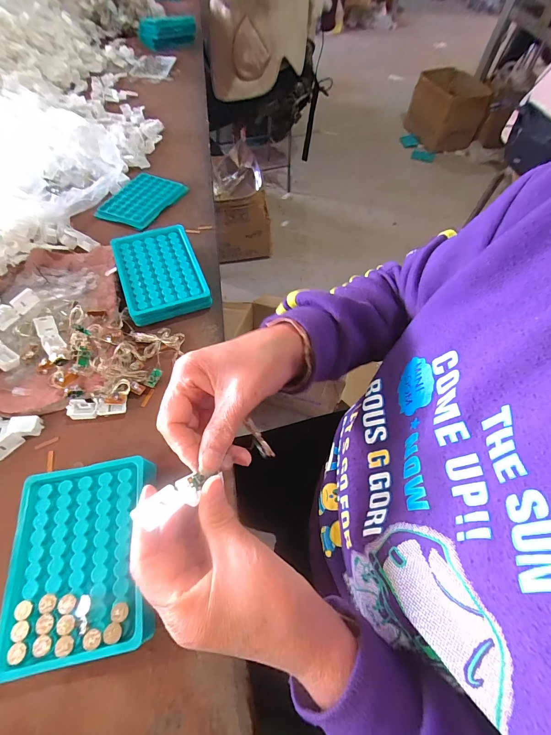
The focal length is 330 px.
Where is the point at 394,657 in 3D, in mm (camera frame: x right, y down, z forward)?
(73, 179, 205)

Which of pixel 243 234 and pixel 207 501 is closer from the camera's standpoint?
pixel 207 501

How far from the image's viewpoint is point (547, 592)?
145 mm

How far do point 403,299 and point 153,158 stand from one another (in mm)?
569

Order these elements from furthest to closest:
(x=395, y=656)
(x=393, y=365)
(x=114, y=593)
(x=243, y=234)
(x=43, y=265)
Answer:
1. (x=243, y=234)
2. (x=43, y=265)
3. (x=393, y=365)
4. (x=114, y=593)
5. (x=395, y=656)

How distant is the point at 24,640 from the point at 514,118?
169.4 centimetres

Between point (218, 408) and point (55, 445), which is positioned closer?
point (218, 408)

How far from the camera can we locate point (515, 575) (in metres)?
0.157

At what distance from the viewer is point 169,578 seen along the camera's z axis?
18.2 centimetres

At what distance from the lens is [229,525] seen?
0.199 m

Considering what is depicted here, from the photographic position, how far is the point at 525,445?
171 mm

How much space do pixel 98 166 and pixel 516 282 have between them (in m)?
0.625

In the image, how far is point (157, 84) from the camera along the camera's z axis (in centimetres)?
79.4

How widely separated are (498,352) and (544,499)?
0.273ft

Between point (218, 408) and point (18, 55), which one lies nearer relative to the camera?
point (218, 408)

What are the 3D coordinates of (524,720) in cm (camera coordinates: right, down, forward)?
(11.7, 16.6, 15.7)

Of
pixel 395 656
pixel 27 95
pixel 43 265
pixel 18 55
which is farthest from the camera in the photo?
pixel 18 55

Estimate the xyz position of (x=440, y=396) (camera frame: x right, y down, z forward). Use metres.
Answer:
(0.117, 0.021, 0.236)

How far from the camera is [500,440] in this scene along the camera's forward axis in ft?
0.614

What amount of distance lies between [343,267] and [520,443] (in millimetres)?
1525

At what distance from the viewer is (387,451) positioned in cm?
27.2

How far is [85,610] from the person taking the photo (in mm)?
230

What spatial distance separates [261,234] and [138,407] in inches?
50.07
